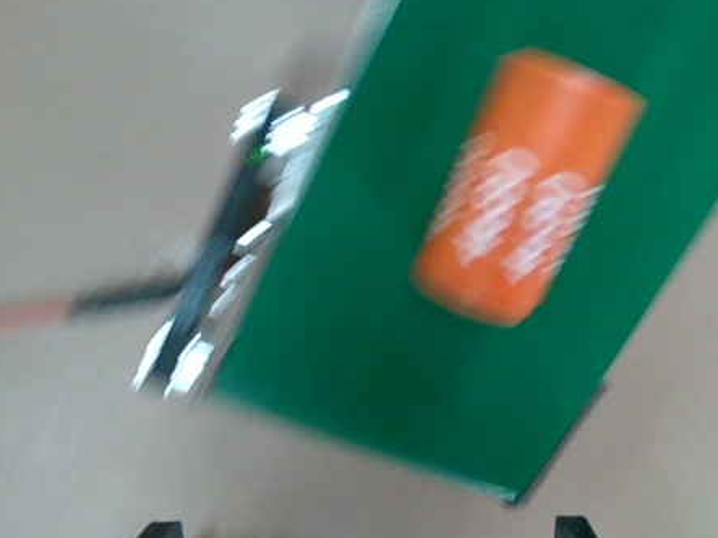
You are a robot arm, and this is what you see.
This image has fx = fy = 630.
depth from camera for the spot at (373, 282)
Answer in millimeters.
243
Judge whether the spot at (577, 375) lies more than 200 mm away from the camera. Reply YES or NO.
YES
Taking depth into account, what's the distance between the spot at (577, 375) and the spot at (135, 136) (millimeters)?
219
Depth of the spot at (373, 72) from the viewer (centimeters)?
21.6
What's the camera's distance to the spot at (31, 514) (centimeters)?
36.2
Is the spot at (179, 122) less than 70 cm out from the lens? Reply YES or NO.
YES
